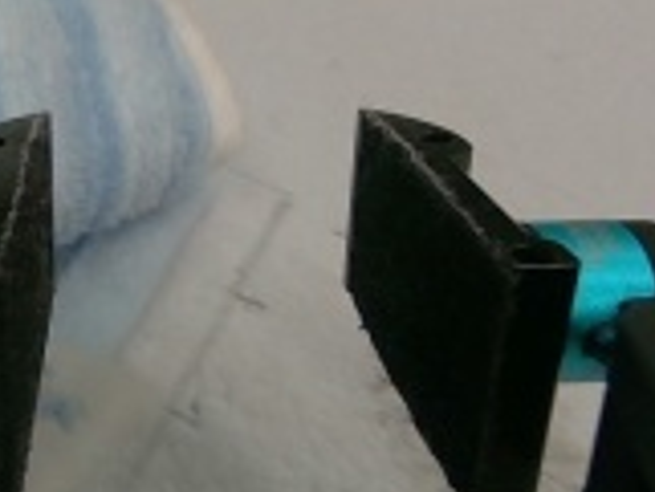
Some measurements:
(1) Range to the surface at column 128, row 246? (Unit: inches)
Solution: 6.0 inches
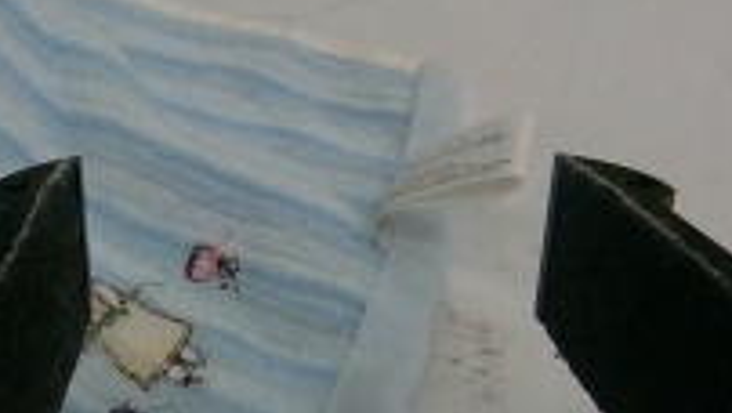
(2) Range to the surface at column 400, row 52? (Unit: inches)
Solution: 9.6 inches
